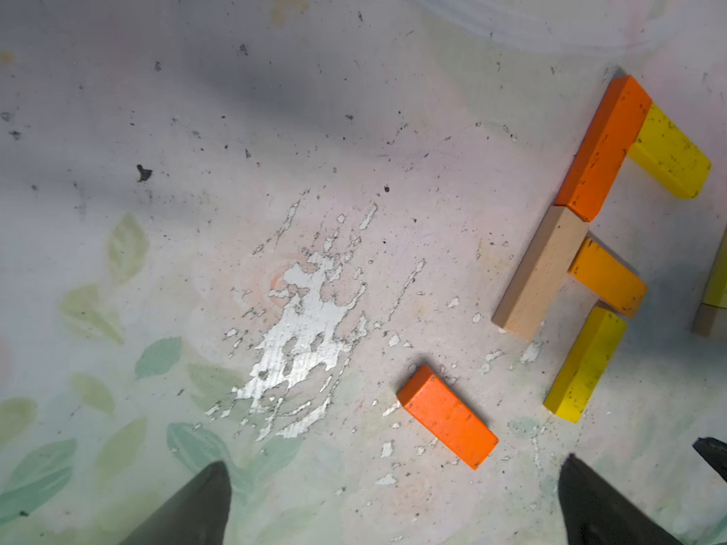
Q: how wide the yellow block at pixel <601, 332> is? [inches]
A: ~1.3 inches
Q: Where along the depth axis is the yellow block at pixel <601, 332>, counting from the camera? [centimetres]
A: ~26.7 centimetres
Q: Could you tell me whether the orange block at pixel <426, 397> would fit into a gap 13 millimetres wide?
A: No
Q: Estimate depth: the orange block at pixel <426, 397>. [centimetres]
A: ~22.0 centimetres
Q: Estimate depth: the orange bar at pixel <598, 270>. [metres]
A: ~0.250 metres
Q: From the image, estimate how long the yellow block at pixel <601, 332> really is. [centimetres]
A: ~8.9 centimetres
